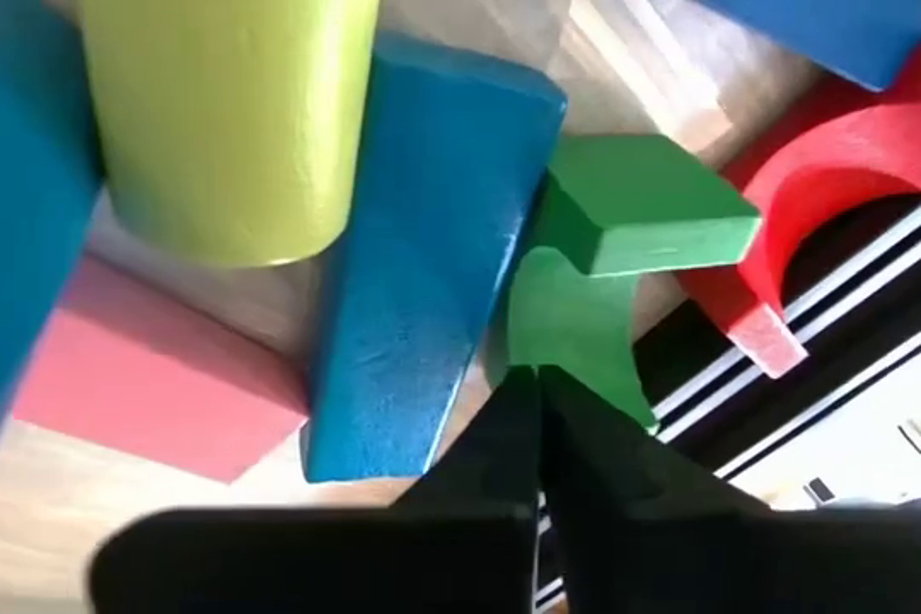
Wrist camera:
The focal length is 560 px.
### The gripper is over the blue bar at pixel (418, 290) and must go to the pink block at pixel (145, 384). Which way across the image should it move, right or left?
left

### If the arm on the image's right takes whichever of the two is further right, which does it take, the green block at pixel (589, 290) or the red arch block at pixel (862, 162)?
the red arch block

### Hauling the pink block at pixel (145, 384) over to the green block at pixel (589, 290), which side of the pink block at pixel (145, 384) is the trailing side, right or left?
left

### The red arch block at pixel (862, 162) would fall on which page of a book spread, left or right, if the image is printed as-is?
right

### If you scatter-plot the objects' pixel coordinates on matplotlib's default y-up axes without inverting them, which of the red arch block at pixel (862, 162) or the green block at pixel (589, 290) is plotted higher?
the green block

